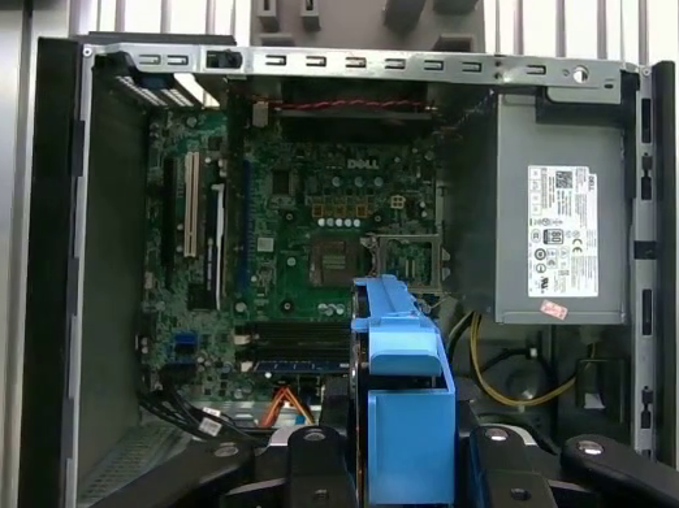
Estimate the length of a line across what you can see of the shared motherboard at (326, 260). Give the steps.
Physical size ≈ 24.3 cm
Endpoints: (146, 251), (441, 266)
Size in pixels = √((441 − 146)² + (266 − 251)²) = 295 px
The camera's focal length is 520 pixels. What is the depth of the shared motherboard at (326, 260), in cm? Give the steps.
Distance = focal length × physical size ÷ size in pixels = 520 × 24.3 ÷ 295 = 42.8 cm
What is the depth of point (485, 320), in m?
0.449
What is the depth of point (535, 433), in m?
0.428
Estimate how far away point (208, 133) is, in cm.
43.4
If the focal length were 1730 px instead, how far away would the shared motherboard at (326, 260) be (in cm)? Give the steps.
Distance = focal length × physical size ÷ size in pixels = 1730 × 24.3 ÷ 295 = 142.5 cm
